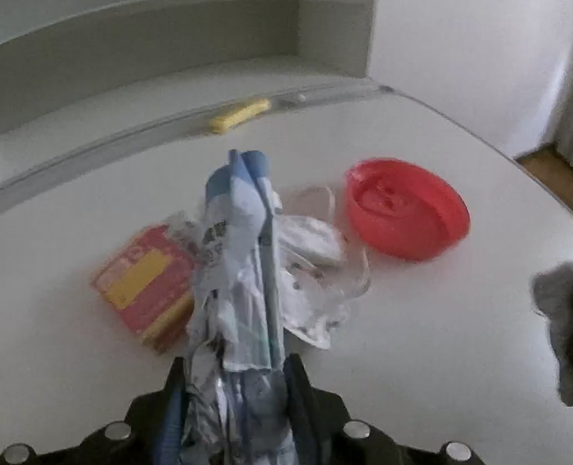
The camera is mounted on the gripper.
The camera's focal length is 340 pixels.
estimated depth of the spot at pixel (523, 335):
169 mm
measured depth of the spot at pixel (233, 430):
89 mm
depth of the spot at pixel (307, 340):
149 mm
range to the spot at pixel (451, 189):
220 mm
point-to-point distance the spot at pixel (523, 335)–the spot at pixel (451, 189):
108 mm
